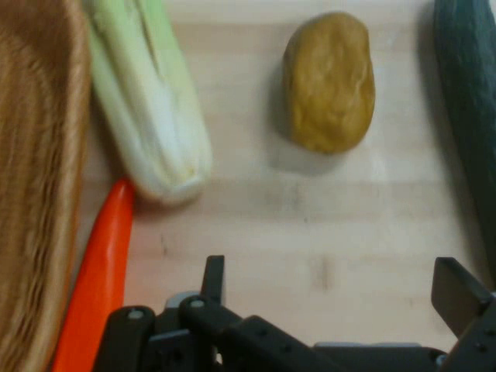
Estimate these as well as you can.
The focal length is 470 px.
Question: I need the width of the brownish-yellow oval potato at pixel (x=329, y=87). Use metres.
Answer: 0.057 metres.

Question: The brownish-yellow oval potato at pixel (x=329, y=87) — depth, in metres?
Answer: 0.304 metres.

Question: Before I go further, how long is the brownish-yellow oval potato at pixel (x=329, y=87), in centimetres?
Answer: 9.5 centimetres.

